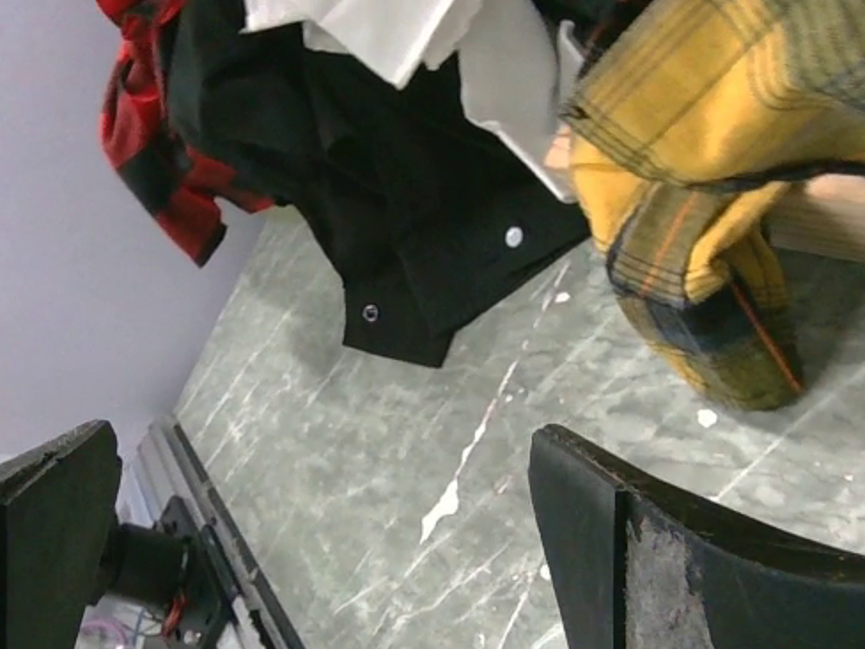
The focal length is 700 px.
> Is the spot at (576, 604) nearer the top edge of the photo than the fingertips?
no
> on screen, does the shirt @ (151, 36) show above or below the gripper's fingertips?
above
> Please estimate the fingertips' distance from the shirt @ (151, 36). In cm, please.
about 36.0cm
